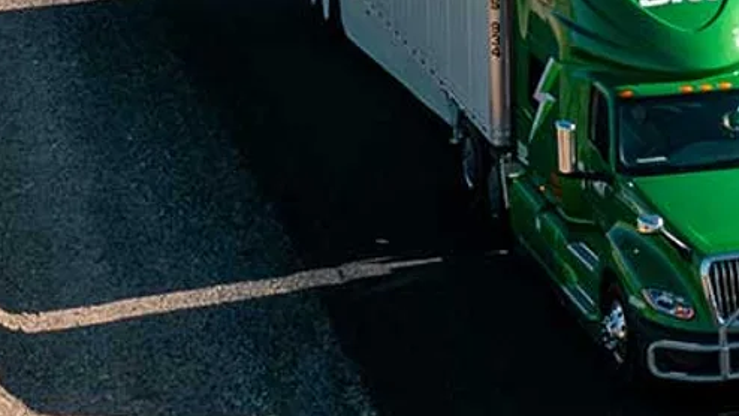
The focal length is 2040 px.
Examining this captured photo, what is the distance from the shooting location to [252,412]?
17383 millimetres

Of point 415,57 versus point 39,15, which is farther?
point 39,15

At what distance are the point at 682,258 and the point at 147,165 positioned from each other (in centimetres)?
819

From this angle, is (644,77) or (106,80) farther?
(106,80)

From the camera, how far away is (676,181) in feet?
57.0

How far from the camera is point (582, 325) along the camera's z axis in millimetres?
17997

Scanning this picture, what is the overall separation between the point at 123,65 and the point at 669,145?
10657 mm

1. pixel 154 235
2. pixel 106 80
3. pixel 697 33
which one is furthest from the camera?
pixel 106 80

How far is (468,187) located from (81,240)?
13.2 ft

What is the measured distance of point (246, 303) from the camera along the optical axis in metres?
19.5

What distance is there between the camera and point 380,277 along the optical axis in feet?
65.3

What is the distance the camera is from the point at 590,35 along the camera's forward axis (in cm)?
1808

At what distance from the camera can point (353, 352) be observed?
18342 mm

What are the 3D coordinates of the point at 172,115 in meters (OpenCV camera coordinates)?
(-2.33, -1.10, 24.62)

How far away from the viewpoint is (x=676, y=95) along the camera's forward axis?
1774 centimetres

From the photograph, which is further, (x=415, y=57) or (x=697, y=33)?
(x=415, y=57)

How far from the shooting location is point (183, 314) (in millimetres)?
19302

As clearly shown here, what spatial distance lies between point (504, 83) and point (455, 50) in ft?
4.06

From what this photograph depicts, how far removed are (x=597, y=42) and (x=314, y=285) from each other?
380cm

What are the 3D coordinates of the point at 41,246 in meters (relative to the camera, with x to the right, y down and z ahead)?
(-3.31, 0.38, 21.11)

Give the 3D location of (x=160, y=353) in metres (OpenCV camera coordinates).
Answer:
(-1.85, 1.30, 18.57)

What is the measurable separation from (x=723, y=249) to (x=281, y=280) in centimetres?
505

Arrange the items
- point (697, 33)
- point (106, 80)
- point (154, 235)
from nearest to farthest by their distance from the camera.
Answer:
point (697, 33), point (154, 235), point (106, 80)
